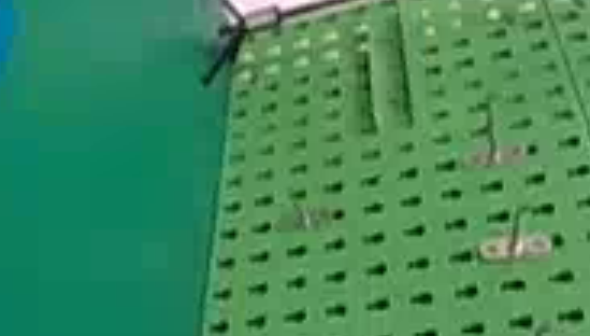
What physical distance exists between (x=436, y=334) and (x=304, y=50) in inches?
23.30

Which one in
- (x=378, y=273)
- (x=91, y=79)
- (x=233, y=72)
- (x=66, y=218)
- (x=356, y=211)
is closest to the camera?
(x=66, y=218)

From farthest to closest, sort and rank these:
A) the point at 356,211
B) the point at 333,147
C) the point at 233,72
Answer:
the point at 233,72, the point at 333,147, the point at 356,211

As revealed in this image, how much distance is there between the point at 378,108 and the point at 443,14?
0.732ft

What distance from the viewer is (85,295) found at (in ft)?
2.02

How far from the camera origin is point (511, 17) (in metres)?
1.09

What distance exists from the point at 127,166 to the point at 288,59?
19.60 inches

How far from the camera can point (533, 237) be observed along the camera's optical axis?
31.44 inches

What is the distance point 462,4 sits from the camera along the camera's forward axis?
1147 mm

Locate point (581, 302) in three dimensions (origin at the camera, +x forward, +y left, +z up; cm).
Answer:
(72.5, -29.8, -14.0)

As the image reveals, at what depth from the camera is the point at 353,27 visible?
1.19 m

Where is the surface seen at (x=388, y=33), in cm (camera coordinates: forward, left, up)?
(115.1, -14.6, 20.8)

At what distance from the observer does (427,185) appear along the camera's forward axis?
2.962 feet

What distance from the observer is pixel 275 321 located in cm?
82.2

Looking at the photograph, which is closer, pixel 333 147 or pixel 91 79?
pixel 91 79

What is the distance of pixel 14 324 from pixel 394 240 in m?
0.48

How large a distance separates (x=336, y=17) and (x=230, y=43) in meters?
0.23

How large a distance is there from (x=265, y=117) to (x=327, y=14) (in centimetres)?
25.5

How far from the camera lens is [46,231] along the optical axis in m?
0.58

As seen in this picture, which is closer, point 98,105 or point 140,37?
point 98,105

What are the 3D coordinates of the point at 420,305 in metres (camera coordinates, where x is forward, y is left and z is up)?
(0.781, -0.141, -0.155)

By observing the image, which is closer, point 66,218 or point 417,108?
point 66,218

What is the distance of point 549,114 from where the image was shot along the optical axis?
0.93m
